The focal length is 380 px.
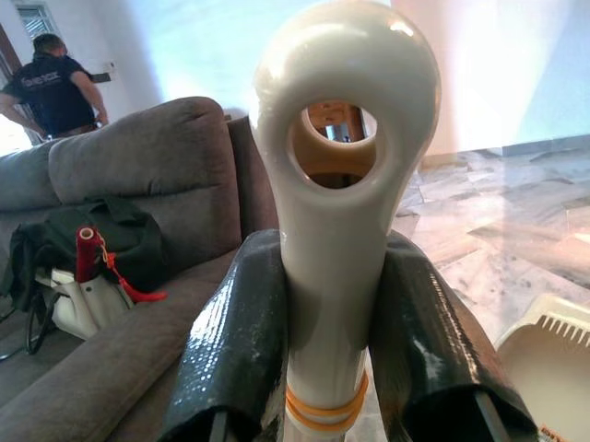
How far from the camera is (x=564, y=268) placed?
4.161ft

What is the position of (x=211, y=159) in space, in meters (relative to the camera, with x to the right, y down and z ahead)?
(-0.196, -0.135, 0.869)

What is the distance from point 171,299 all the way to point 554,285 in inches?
46.82

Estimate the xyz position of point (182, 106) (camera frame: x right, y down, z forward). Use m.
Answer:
(-0.265, -0.262, 0.878)

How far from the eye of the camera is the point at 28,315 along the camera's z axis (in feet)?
2.951

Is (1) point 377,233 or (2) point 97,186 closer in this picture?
(1) point 377,233

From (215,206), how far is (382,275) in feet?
2.696

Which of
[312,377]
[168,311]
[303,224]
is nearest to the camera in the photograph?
[303,224]

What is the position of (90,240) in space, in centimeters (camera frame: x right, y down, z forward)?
(-37.4, 4.2, 68.1)

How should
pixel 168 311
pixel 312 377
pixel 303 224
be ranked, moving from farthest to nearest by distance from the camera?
pixel 168 311 > pixel 312 377 > pixel 303 224

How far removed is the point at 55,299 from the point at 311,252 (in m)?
0.971

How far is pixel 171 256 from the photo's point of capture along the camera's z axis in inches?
33.92

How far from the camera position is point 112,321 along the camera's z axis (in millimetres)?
760

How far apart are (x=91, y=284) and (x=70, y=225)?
15.5cm

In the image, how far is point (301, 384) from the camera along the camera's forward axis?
92mm

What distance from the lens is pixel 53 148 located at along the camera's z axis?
1155mm

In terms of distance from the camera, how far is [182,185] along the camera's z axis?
880mm

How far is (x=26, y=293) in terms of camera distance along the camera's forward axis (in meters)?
0.896

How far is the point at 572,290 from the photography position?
3.832 feet

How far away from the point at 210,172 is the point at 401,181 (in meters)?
0.839

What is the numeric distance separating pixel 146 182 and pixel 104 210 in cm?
12.9

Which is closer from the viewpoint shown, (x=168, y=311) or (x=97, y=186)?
(x=168, y=311)
